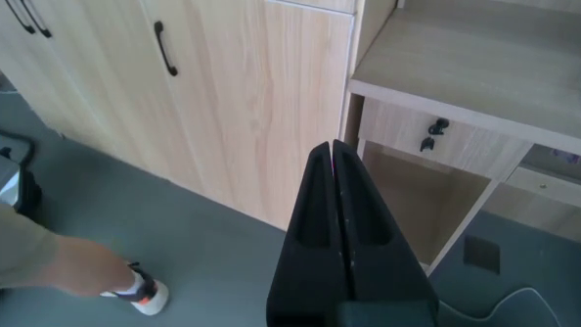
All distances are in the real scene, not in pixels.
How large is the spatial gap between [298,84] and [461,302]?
809 millimetres

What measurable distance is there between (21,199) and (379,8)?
3.704 feet

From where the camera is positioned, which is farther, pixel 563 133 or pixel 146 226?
pixel 146 226

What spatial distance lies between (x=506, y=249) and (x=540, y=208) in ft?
0.548

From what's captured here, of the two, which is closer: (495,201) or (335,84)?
(335,84)

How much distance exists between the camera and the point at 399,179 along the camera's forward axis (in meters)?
1.021

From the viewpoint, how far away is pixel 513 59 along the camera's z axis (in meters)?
0.567

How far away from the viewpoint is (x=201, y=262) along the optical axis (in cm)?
101.4

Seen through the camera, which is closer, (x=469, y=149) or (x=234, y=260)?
(x=469, y=149)

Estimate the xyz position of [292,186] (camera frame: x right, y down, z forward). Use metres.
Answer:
(0.008, 0.059, 0.806)

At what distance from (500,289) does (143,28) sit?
116.0 cm

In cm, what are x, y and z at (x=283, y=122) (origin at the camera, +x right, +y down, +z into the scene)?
(-1.4, -8.3, 66.2)

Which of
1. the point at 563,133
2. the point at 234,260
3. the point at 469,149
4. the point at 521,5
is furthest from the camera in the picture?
the point at 234,260

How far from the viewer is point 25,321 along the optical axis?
3.103 ft

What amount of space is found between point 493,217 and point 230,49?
3.323 ft

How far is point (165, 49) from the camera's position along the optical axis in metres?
0.656

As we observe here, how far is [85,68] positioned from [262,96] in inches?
20.54

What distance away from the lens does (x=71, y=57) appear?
2.694 feet

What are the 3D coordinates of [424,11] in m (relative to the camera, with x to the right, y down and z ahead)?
(0.291, -0.328, 0.679)

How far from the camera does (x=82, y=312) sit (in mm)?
948

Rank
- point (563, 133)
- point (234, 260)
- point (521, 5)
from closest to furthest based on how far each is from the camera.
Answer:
point (563, 133), point (521, 5), point (234, 260)

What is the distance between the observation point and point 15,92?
156.0cm

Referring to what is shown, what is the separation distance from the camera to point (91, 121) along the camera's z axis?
1033 millimetres
